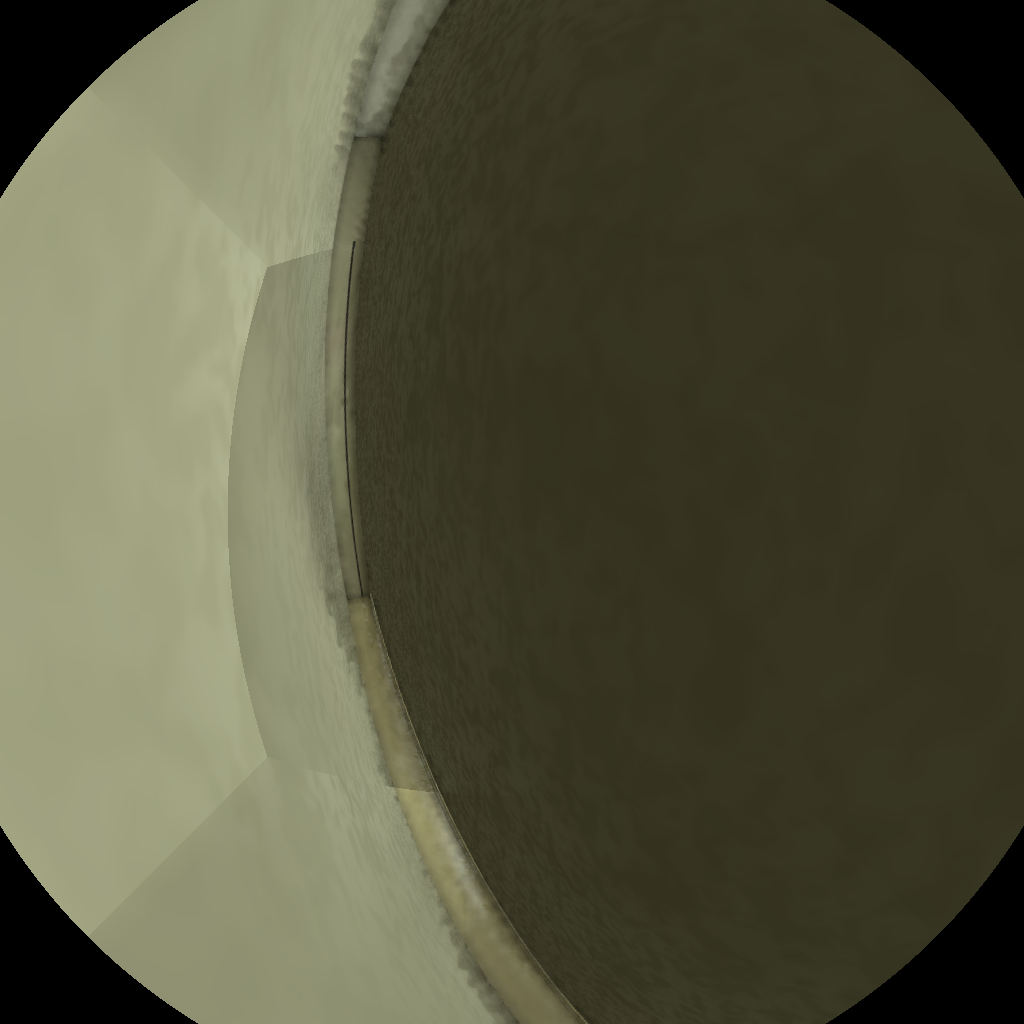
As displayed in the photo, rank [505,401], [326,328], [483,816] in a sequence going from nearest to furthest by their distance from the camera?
[505,401], [483,816], [326,328]

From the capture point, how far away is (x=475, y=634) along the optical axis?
0.365 meters

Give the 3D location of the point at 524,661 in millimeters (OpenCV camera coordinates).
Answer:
(10, 117, 268)

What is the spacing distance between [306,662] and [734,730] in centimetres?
25.3

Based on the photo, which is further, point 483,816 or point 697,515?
point 483,816

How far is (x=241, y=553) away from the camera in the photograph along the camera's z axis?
0.113 meters

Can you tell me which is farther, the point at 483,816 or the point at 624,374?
the point at 483,816

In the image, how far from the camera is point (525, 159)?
0.173 meters

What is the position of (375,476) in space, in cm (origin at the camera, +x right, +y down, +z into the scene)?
(-40.6, -10.6, 102.2)

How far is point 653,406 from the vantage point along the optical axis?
0.135 meters

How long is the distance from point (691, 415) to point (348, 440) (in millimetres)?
1891

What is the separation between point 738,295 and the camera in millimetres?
90

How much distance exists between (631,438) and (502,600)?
0.186m

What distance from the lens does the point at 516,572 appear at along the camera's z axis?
0.262 meters

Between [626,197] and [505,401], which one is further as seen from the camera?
[505,401]

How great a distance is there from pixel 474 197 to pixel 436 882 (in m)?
1.596

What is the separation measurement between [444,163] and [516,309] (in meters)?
0.350

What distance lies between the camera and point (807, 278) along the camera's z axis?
66 mm

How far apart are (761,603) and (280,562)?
0.804 feet

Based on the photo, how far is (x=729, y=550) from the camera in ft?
0.365

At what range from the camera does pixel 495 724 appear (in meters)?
0.352

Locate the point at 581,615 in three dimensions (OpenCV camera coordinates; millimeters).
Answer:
(39, 58, 196)

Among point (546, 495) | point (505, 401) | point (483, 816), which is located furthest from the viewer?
point (483, 816)
